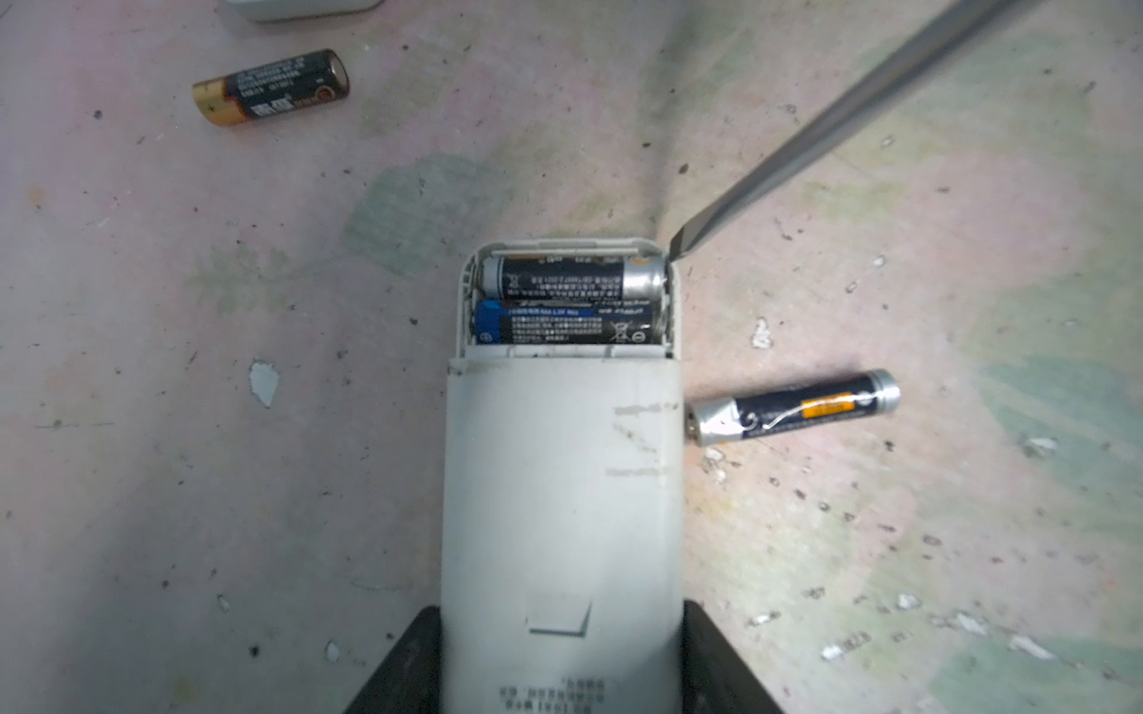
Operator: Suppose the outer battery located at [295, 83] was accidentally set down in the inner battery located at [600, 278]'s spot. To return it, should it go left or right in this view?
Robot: Left
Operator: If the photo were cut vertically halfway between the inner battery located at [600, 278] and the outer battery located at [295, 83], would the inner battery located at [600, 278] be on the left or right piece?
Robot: Right
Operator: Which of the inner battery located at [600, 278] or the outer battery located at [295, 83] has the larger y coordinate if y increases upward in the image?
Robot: The outer battery
